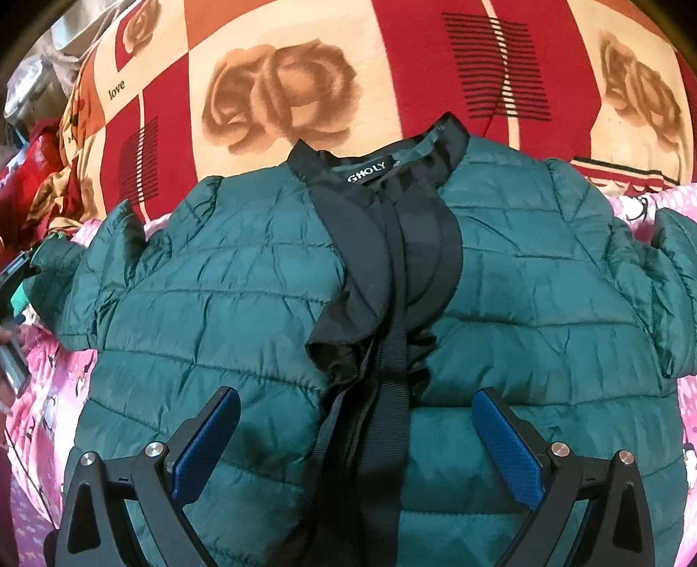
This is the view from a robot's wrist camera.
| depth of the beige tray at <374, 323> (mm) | No beige tray visible. |
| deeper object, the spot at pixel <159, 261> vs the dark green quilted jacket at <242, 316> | spot at pixel <159, 261> |
